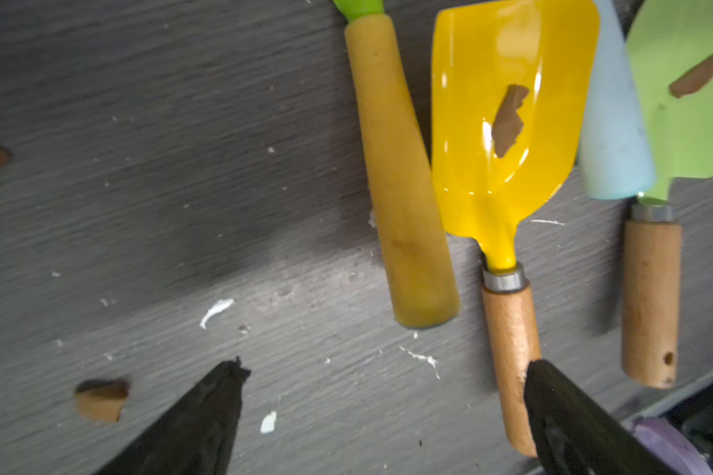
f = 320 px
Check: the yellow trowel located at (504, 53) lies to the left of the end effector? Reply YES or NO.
NO

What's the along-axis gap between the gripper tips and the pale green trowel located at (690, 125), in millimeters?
95mm

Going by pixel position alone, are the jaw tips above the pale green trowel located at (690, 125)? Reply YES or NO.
NO

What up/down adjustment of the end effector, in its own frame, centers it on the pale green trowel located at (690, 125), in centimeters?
Up: 5cm

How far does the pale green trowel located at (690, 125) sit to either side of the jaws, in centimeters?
Right: 16cm

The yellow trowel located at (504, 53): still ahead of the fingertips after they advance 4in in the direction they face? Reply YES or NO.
NO

